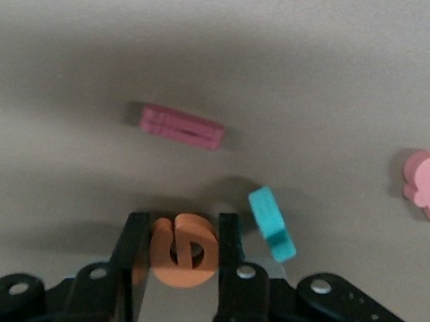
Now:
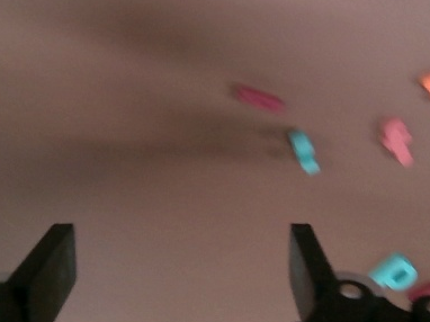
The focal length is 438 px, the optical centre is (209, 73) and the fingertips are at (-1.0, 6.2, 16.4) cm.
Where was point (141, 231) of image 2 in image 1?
out of view
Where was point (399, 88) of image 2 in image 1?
[428, 102]
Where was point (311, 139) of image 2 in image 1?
[283, 202]
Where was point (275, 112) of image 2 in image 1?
[211, 148]
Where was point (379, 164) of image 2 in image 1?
[404, 234]
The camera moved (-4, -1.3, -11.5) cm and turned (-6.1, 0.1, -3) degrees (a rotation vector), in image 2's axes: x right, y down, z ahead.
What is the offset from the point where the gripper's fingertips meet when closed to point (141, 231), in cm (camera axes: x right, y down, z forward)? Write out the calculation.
Match in image 1: out of view, so can't triangulate
Depth ≈ 28.8 cm
Right of the camera = (x - centre x) * depth / focal length = (141 - 209) * 28.8 / 438 = -4.5 cm
Down from the camera = (y - centre y) * depth / focal length = (231 - 73) * 28.8 / 438 = 10.4 cm
From the fingertips = (right, down, depth) - fingertips = (-4.5, 10.4, 28.8) - (-1.0, 6.2, 16.4) = (-3.5, 4.2, 12.4) cm
If I closed now, would that point be between the fingertips? no
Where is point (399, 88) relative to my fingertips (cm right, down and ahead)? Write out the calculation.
Match in image 1: (428, 102)
Lens distortion: small
Without the rotation = (428, 102) rotated by (6.1, -0.1, 3) degrees = (426, 67)
Disparity in x = 426 - 399 = 27 px
Pixels from centre = 426 - 209 = 217 px
Depth = (focal length * move right - pixels from centre * move ahead) / disparity = (438 * (-4) - 217 * (-11.5)) / 27 = (-1752 - (-2495.5)) / 27 = 743.5 / 27 = 27.5 cm
Right of the camera = (x - centre x) * depth / focal length = (399 - 209) * 27.5 / 438 = 11.9 cm
Down from the camera = (y - centre y) * depth / focal length = (88 - 73) * 27.5 / 438 = 0.9 cm
From the fingertips = (right, down, depth) - fingertips = (11.9, 0.9, 27.5) - (-1.0, 6.2, 16.4) = (12.9, -5.3, 11.1) cm
If I closed now, would that point be between the fingertips? no
